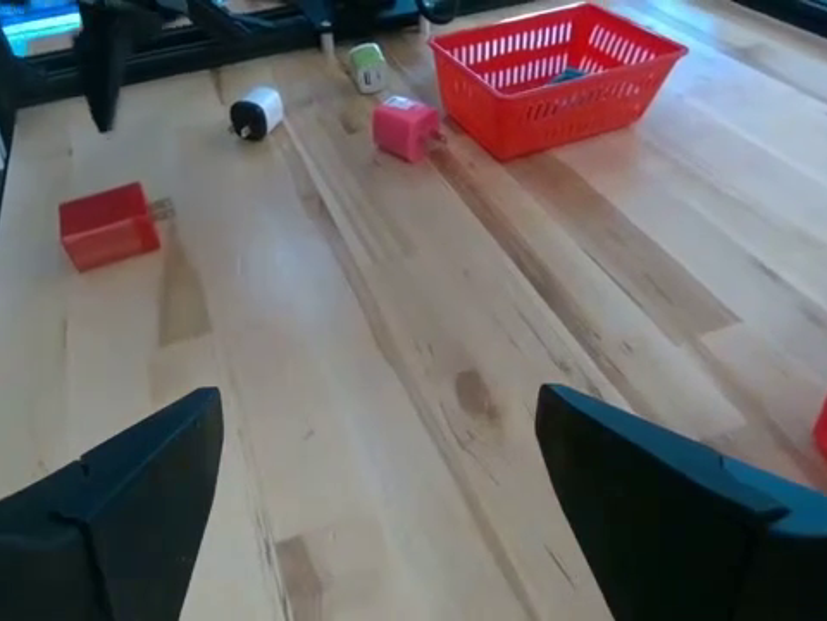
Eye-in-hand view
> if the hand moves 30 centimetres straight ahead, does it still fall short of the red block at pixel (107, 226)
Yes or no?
No.
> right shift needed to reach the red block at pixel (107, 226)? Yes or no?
No.
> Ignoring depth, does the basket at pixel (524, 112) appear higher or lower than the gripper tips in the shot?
Higher.
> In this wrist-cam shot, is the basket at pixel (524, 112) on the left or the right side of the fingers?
right
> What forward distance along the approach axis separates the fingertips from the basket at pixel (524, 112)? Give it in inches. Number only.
12.0
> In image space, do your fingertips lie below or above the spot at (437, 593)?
Above.
